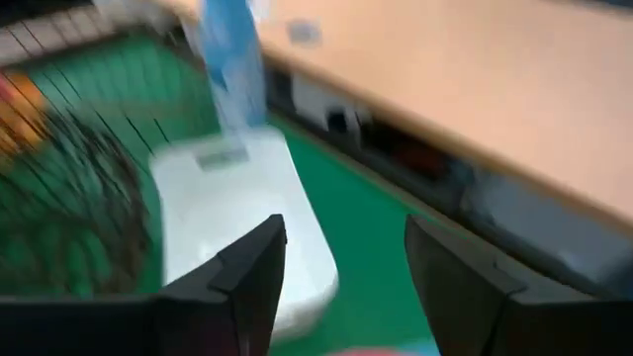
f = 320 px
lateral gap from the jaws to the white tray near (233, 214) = left 0.085 m
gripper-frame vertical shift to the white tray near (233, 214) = down 0.076 m
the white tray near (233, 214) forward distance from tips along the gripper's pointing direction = 0.164 m
